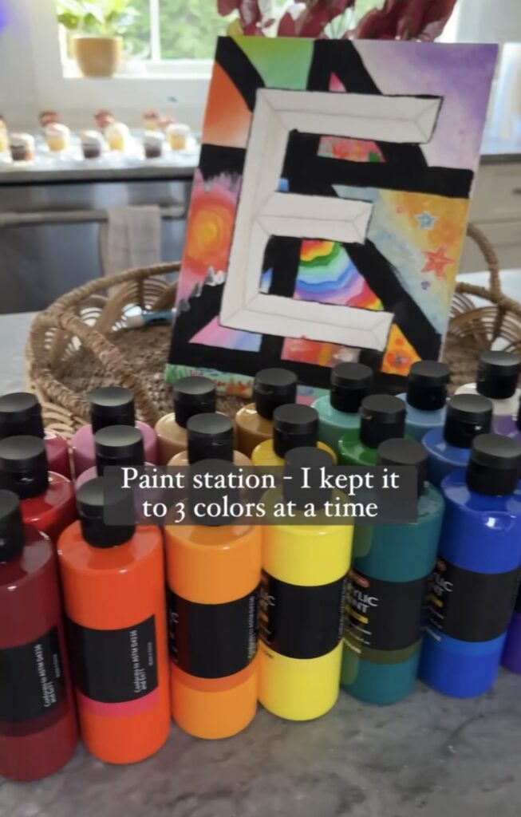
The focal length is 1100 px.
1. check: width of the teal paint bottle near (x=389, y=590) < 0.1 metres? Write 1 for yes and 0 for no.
1
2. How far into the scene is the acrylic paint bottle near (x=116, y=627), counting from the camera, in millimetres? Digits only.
637
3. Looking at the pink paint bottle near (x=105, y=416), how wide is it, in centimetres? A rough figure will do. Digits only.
6
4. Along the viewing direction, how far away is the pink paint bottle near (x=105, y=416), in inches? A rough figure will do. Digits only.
28
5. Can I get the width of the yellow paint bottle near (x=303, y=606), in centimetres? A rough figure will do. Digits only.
5
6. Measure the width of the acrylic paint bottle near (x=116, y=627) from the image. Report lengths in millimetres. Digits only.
56
